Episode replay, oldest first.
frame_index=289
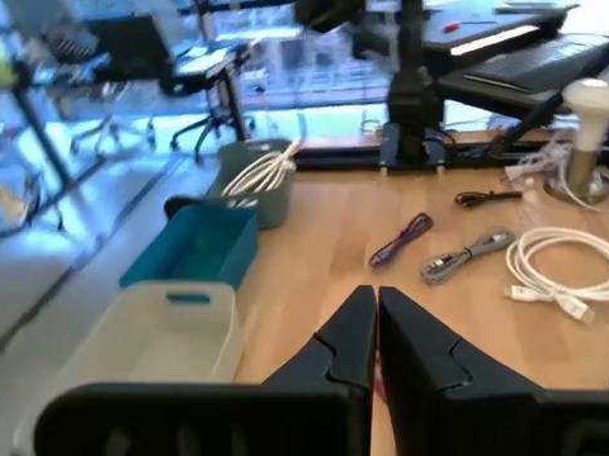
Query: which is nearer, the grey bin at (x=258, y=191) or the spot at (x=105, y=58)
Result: The grey bin at (x=258, y=191)
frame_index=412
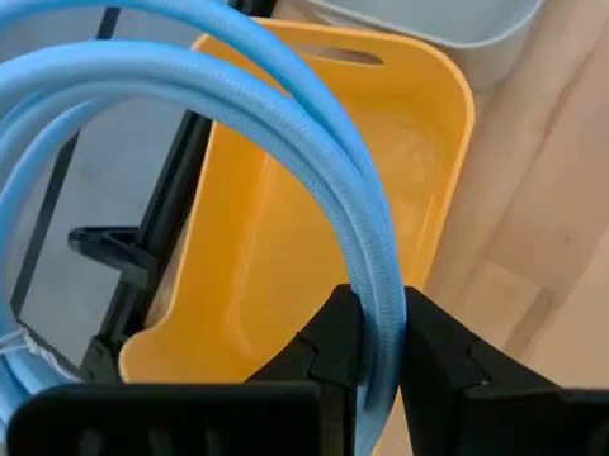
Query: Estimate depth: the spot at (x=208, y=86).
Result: About 8 centimetres
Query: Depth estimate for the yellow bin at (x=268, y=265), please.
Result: About 28 centimetres
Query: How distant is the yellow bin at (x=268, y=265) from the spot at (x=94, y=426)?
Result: About 24 centimetres
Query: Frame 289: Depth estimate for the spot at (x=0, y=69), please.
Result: About 216 centimetres
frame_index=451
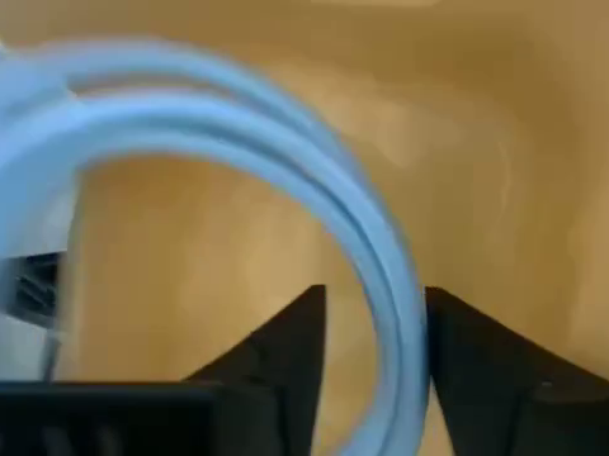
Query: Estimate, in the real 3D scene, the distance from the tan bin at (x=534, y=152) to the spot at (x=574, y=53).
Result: About 3 centimetres
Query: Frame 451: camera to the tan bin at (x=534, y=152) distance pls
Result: About 13 centimetres
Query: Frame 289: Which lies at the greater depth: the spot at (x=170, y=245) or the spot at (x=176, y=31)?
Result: The spot at (x=176, y=31)
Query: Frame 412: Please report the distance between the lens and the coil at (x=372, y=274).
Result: About 9 centimetres
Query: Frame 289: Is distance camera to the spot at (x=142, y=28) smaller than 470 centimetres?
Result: Yes
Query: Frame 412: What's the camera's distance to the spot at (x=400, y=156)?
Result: About 24 centimetres
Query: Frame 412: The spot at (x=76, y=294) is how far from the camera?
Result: About 155 centimetres
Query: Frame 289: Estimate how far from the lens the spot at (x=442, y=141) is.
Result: About 80 centimetres
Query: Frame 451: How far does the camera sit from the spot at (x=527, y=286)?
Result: About 13 centimetres
